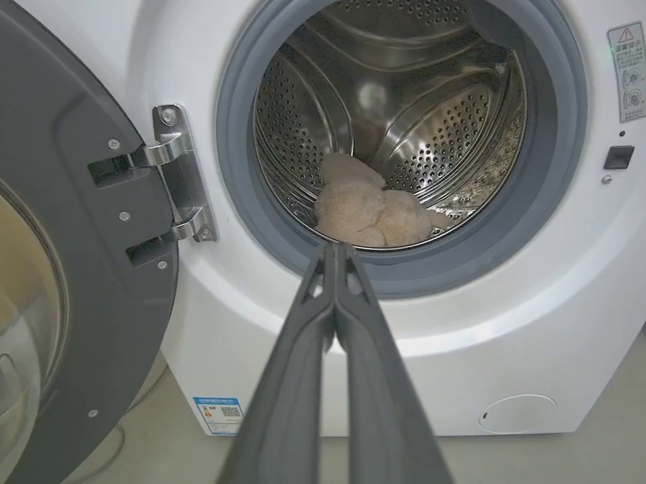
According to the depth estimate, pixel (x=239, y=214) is 14.0 inches from the camera.
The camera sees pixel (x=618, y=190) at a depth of 12.0 inches.
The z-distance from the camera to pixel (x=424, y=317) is 16.4 inches.
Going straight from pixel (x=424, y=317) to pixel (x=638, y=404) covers 20.0 inches.
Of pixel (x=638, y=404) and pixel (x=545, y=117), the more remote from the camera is pixel (x=638, y=404).
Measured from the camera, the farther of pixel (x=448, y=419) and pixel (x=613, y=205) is pixel (x=448, y=419).
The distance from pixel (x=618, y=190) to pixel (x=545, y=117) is 4.1 inches.
